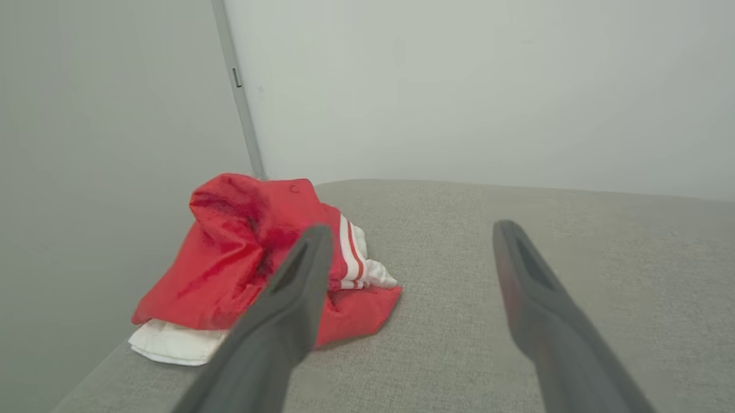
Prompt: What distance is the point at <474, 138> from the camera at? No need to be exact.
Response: About 72 centimetres.

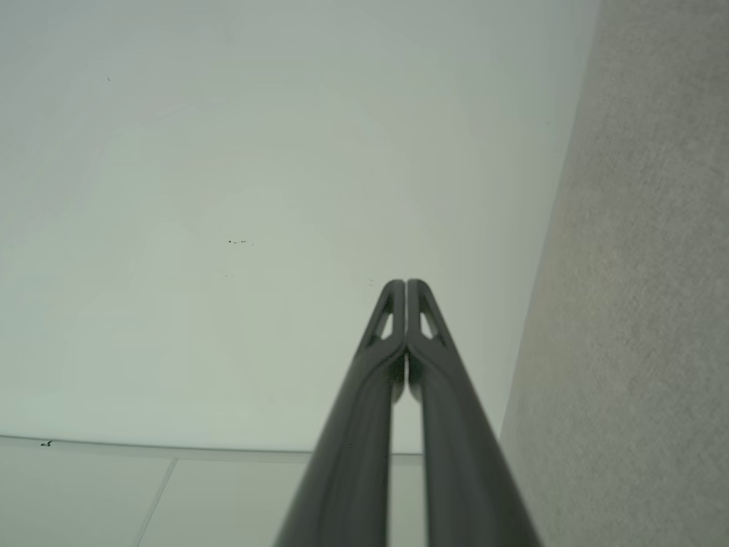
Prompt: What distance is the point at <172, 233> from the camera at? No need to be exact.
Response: About 61 centimetres.

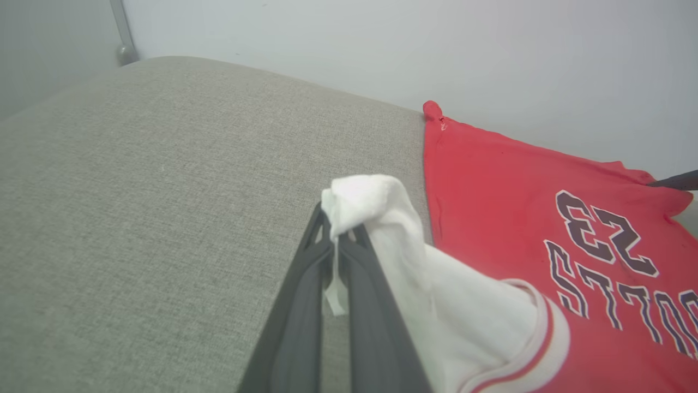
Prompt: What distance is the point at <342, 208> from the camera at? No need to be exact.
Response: About 8 centimetres.

